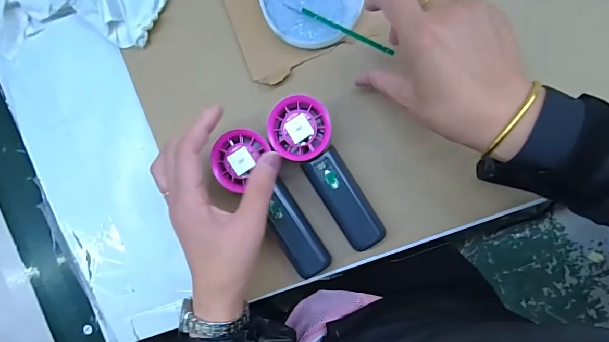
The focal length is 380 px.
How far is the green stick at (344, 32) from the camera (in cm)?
36.6
